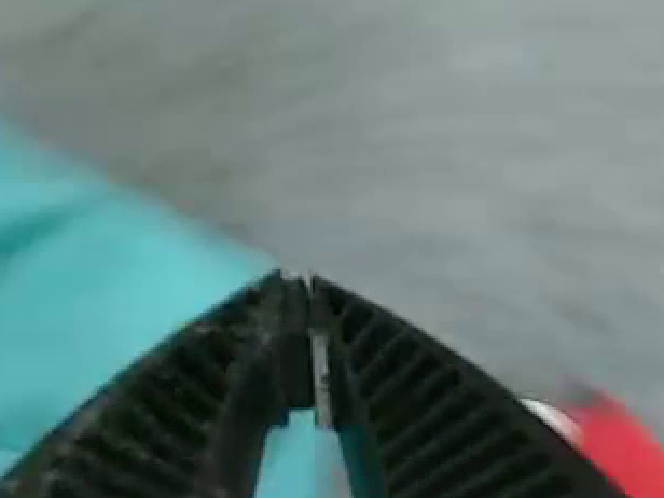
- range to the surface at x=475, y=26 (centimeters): 31.8
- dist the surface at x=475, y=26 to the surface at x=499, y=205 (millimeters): 61
